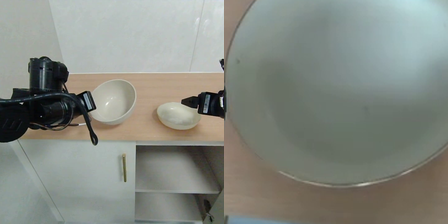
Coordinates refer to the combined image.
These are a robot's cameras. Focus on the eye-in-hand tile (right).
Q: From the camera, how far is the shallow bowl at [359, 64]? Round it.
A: 25 centimeters
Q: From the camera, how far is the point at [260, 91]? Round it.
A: 25 centimeters
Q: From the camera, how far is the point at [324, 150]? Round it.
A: 23 centimeters
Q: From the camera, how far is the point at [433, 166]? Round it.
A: 21 centimeters
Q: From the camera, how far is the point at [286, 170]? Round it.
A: 22 centimeters
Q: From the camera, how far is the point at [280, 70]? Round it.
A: 26 centimeters
